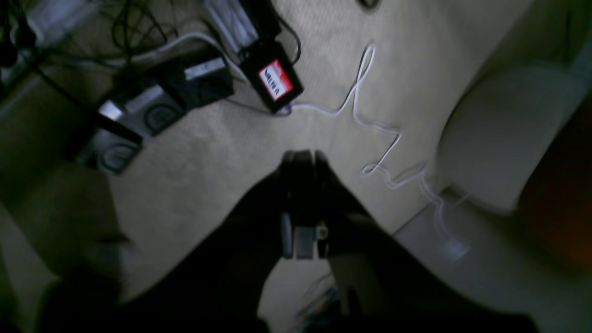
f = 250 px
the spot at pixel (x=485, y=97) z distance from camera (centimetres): 30.2
